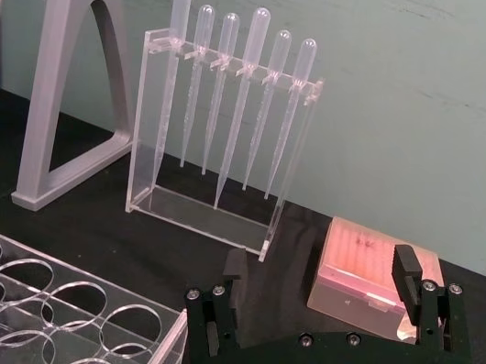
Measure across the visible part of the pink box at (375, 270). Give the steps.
Physical span ≈ 9.1 cm
Edges: (357, 325), (387, 235)
Apparent span = sqrt((387 - 357)^2 + (325 - 235)^2) = 95 px
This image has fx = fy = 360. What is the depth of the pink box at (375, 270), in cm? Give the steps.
Distance from the camera = focal length * physical span / apparent span = 360 * 9.1 / 95 = 34.5 cm
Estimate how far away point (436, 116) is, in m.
0.682
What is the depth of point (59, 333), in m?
0.248
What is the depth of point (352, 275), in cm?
31.5
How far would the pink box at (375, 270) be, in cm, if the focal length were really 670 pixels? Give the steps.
Distance from the camera = focal length * physical span / apparent span = 670 * 9.1 / 95 = 64.2 cm
